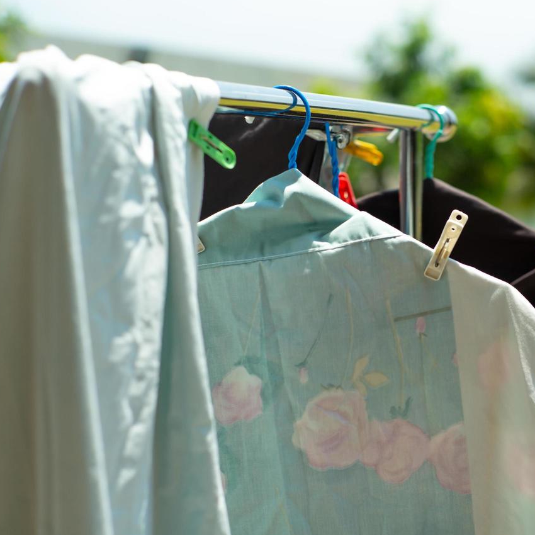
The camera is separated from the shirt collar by one hundred nine centimetres.
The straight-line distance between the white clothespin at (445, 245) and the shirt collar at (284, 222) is fifteen centimetres.
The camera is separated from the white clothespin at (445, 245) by one hundred five centimetres.
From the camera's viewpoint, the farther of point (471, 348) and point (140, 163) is point (471, 348).
